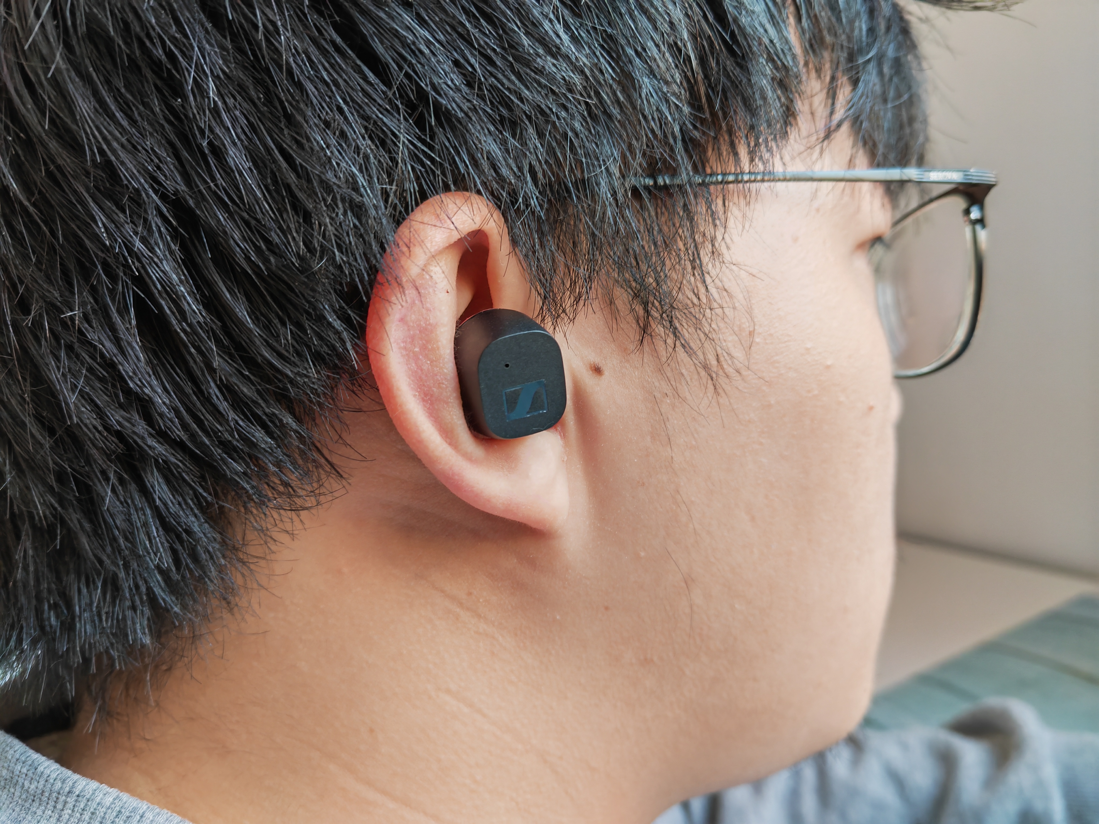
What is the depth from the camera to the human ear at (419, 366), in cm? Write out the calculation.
Edges: (462, 192), (533, 528)
True size across the line of sight ~ 6.3 cm
Apparent size = sqrt((533 - 462)**2 + (528 - 192)**2) = 343 px
Focal length ~ 860 px
Distance from the camera = focal length * true size / apparent size = 860 * 6.3 / 343 = 15.8 cm
